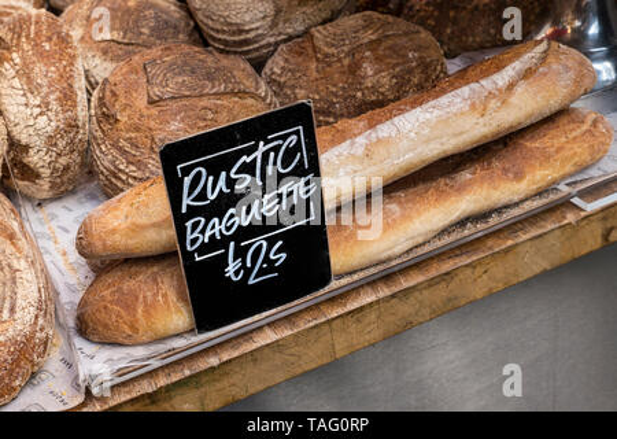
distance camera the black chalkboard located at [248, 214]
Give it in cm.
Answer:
The black chalkboard located at [248, 214] sits about 100.3 centimeters away.
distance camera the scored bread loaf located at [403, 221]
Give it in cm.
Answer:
The scored bread loaf located at [403, 221] sits about 109.5 centimeters away.
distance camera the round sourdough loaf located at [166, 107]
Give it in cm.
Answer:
The round sourdough loaf located at [166, 107] sits about 118.7 centimeters away.
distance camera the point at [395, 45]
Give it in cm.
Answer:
The point at [395, 45] sits about 129.2 centimeters away.
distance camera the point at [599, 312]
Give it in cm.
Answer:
The point at [599, 312] sits about 130.3 centimeters away.
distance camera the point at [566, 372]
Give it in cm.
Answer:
The point at [566, 372] sits about 133.5 centimeters away.
